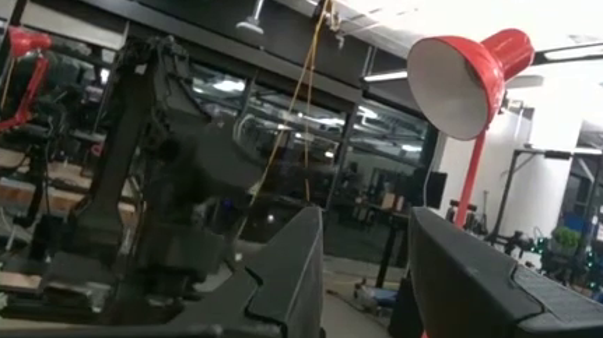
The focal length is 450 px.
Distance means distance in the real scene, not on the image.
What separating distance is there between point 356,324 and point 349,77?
105.53 inches

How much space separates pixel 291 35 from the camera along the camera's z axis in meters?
4.997

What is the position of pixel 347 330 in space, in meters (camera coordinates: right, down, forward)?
(0.371, 1.271, 3.648)

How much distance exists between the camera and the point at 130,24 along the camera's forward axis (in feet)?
15.177

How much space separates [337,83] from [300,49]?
0.560m

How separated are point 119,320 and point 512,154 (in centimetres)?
491.4

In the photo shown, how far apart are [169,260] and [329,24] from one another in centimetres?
495.5

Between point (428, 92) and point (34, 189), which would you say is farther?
point (34, 189)

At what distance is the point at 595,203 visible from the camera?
4624mm

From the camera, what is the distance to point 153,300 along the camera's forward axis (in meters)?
0.404

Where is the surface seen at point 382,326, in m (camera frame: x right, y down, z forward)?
(0.701, 1.342, 3.931)

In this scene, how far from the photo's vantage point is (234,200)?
1.354 ft

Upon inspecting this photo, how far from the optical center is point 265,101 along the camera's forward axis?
4.933 meters

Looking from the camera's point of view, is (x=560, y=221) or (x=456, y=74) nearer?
(x=456, y=74)

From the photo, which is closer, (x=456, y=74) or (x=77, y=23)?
(x=456, y=74)

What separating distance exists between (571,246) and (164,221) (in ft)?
12.410

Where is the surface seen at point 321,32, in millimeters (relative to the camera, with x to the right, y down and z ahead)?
(226, -1538, 5072)

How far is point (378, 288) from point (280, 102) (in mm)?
2204

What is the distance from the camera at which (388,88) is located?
17.150 ft

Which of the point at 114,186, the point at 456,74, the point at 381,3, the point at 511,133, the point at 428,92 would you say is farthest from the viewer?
the point at 511,133

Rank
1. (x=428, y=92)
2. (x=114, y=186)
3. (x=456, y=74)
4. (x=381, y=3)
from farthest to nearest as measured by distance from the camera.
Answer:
(x=381, y=3), (x=114, y=186), (x=428, y=92), (x=456, y=74)

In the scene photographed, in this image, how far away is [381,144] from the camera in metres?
5.201

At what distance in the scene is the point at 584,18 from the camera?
3321 mm
